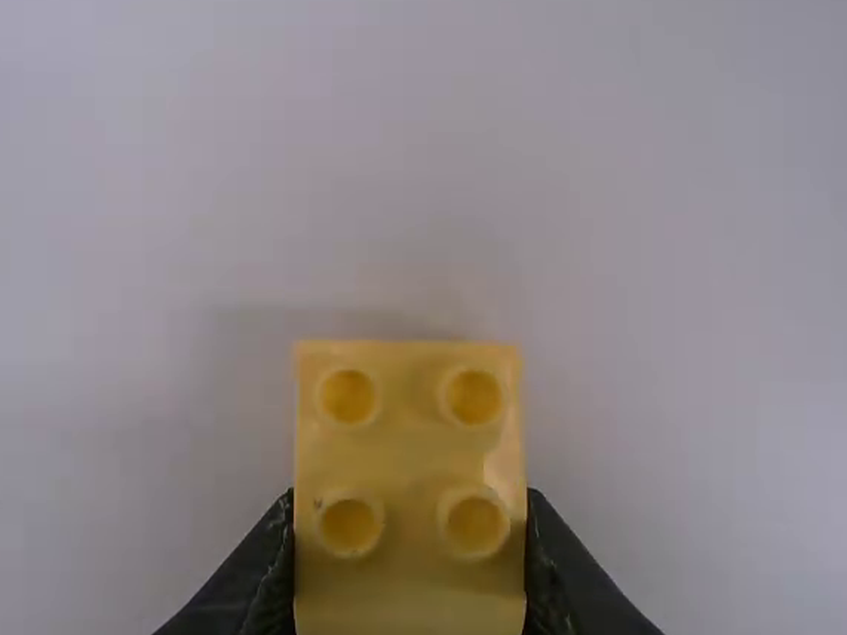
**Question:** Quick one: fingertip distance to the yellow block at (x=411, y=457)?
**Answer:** It's 2.3 centimetres.

